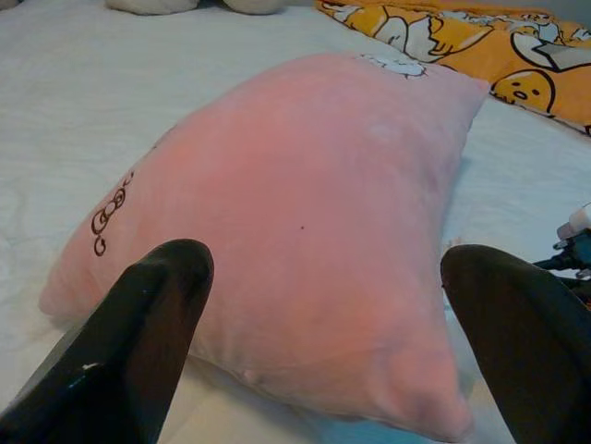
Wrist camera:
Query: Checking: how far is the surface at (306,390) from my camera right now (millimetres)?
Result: about 183 millimetres
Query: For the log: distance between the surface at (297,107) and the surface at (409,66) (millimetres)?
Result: about 176 millimetres
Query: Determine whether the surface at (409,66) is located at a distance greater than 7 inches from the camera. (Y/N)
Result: Y
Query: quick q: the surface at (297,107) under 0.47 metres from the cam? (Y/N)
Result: Y
